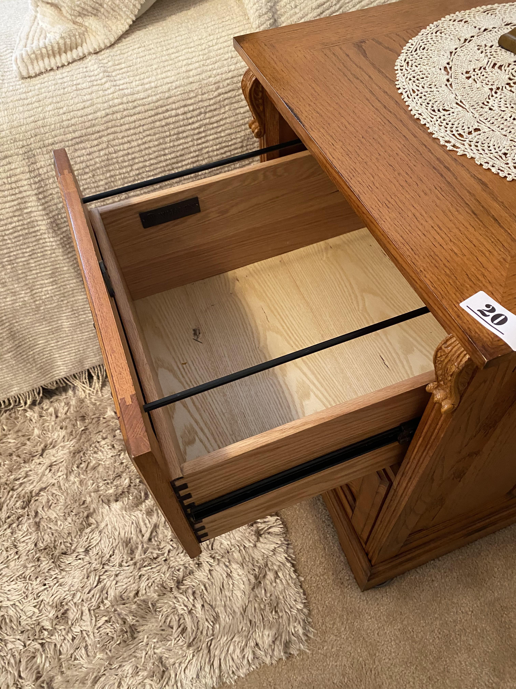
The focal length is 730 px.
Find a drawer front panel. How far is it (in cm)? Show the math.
Location: (120, 361)
Edge pixels: (54, 152), (191, 554)
Size in pixels = sqrt((191 - 54)**2 + (554 - 152)**2) = 425 px
Actual size ~ 47.9 cm
Distance = focal length * actual size / size in pixels = 730 * 47.9 / 425 = 82.3 cm
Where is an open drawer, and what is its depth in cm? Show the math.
Location: (244, 317)
Edge pixels: (62, 149), (340, 483)
Size in pixels = sqrt((340 - 62)**2 + (483 - 149)**2) = 435 px
Actual size ~ 68.2 cm
Distance = focal length * actual size / size in pixels = 730 * 68.2 / 435 = 114.5 cm
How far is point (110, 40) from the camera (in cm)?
138.8
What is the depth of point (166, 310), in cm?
126.1
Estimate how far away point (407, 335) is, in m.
1.171
